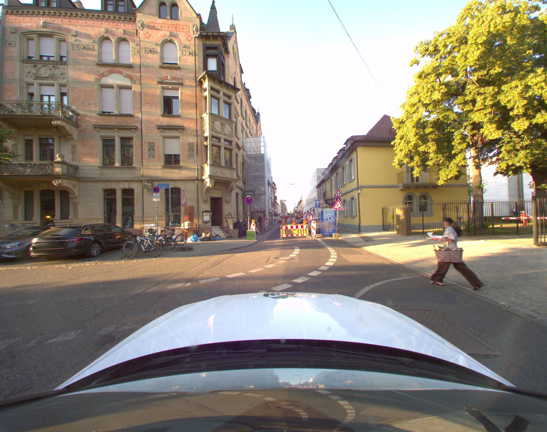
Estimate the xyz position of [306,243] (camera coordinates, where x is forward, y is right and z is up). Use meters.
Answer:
(12.19, 1.72, -1.68)

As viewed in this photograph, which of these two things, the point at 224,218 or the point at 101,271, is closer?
the point at 101,271

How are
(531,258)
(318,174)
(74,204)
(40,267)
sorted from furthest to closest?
(318,174)
(74,204)
(40,267)
(531,258)

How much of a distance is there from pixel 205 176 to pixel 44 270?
9.46 meters

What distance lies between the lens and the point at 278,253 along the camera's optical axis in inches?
342

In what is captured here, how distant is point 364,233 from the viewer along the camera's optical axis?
16.5 m

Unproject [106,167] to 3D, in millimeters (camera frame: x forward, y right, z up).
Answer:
(14598, -12209, 3305)

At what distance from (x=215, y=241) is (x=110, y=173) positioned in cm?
926

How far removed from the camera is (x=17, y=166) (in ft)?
42.6

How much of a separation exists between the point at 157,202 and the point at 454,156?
2093 centimetres

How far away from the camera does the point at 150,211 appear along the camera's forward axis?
1483cm

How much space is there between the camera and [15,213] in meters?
14.0

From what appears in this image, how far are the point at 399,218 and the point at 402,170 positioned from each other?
20.7 ft

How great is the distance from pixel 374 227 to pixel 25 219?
1035 inches

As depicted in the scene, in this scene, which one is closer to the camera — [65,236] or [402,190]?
[65,236]

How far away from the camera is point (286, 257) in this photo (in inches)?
306

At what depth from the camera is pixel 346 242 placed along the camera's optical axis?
12.5 metres

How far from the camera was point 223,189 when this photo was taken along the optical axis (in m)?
16.7

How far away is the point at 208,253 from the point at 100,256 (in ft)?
15.5

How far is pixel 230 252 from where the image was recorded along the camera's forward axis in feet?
31.4

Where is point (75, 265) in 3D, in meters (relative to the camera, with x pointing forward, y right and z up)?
(7.61, -7.51, -1.87)

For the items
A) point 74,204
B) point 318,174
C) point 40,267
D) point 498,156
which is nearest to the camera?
point 40,267

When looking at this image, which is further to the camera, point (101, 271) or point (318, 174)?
point (318, 174)
